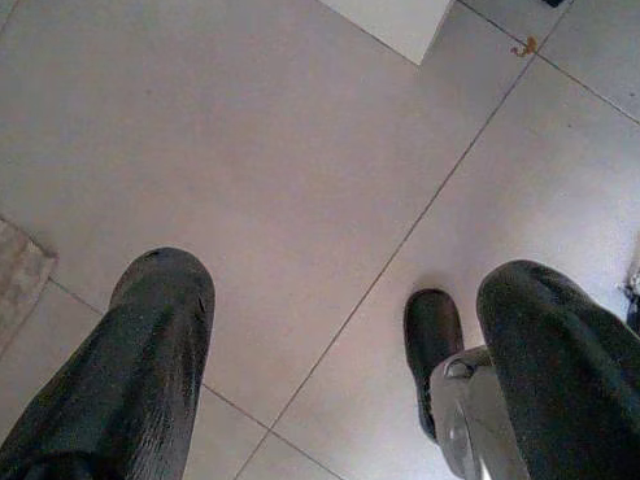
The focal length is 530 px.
Q1. I want to know how far the floor seen at (217, 144) is from the spot at pixel (465, 328). Measure in cm.
A1. 37.8 cm.

Q2. What distance is the floor seen at (217, 144) from the camera at (cm)?
A2. 65.0 cm.

Q3. distance the spot at pixel (283, 417) and the spot at pixel (632, 95)
Measure in cm.
A3. 56.4 cm.

Q4. In this image, is the spot at pixel (340, 444) over 34 cm away from the camera? Reply YES or NO.
A4. YES.

